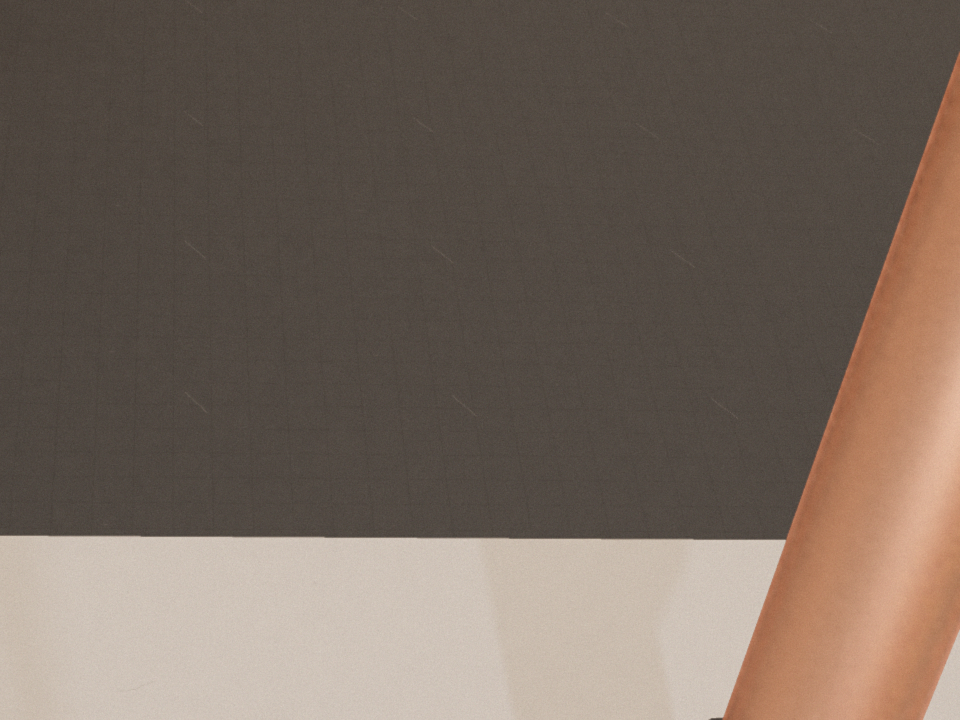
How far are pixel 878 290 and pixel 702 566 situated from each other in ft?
1.30

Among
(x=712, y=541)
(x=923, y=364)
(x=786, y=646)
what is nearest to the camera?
(x=923, y=364)

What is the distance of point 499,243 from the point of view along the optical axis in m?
2.42

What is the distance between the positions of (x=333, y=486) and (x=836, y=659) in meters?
1.54

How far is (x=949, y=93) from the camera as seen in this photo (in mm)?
532

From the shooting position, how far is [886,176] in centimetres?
258.0

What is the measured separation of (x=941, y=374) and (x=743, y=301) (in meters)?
1.84

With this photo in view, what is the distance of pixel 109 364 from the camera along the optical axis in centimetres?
220.8

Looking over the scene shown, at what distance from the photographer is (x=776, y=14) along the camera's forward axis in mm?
2840

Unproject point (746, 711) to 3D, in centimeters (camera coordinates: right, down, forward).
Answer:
(6.4, 8.5, 60.2)

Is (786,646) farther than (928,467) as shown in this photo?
Yes

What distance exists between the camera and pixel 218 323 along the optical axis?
7.451 feet

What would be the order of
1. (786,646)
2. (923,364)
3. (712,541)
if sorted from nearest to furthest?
(923,364)
(786,646)
(712,541)

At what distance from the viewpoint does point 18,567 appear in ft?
2.98

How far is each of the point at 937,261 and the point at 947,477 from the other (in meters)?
0.05

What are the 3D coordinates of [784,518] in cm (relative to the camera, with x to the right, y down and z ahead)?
(25.8, 13.4, 212.1)

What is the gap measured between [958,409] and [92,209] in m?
1.92

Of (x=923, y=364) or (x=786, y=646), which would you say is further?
(x=786, y=646)

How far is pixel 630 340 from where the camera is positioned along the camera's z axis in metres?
2.31

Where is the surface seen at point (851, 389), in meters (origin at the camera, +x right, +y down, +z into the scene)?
(0.083, 0.007, 0.561)

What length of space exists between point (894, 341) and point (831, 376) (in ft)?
5.77

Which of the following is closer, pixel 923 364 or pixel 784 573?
pixel 923 364

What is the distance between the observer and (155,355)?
222.4 cm
